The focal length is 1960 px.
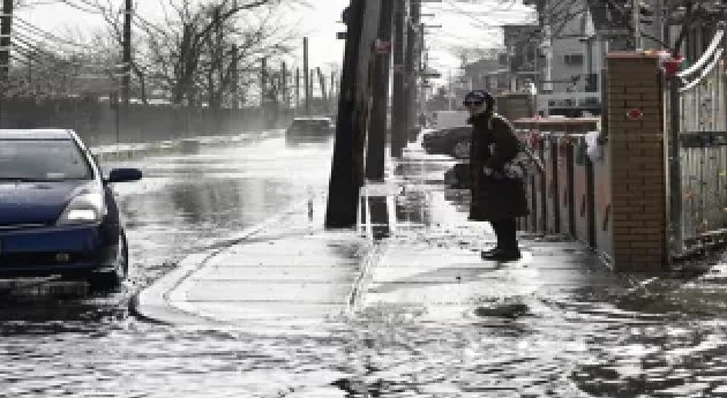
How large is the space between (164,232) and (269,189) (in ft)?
43.7

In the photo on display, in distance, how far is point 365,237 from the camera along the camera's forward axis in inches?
807

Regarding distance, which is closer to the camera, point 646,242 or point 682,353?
point 682,353

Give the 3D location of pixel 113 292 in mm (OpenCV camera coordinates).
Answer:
(-1904, 713, 14908)

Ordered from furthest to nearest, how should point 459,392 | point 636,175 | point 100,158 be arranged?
point 100,158 > point 636,175 > point 459,392

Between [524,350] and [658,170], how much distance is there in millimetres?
5318

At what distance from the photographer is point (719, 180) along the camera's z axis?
18876mm

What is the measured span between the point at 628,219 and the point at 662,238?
331mm

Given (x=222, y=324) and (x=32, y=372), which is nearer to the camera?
(x=32, y=372)

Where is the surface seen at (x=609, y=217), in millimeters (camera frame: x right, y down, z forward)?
(2064, 153, 16572)

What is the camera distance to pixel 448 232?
21.8 m

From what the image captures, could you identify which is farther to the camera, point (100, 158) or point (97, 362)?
point (100, 158)

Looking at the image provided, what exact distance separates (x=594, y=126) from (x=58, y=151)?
9372 millimetres

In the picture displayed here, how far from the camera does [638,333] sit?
12020 mm

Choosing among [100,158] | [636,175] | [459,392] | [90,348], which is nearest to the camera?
[459,392]

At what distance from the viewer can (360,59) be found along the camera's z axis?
2278 cm

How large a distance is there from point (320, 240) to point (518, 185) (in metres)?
3.27

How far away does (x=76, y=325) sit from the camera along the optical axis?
12.6m

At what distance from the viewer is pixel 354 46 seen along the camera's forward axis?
74.9 feet

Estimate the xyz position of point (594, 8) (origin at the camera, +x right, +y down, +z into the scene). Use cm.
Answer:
(753, -620, 6410)

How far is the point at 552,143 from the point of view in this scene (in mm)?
22108

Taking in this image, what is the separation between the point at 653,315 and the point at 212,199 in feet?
66.7

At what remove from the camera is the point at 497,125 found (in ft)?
55.1
